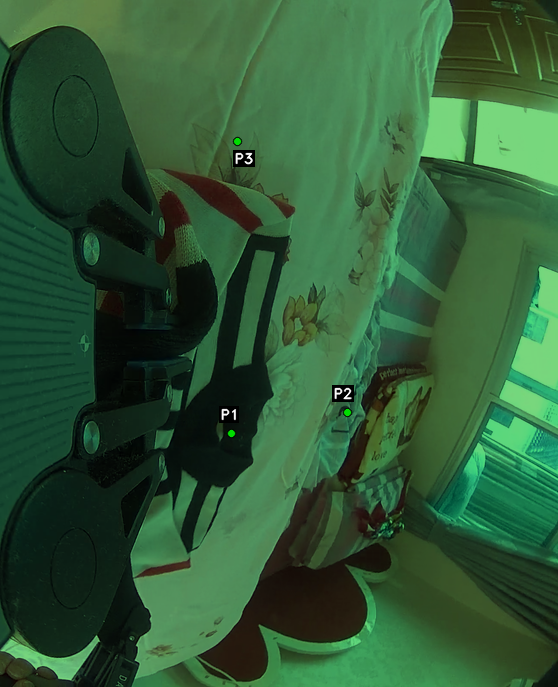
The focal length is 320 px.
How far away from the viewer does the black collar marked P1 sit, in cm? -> around 32.8 centimeters
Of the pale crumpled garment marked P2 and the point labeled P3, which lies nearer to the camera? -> the point labeled P3
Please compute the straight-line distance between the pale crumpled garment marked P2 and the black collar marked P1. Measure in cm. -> around 69.0 centimeters
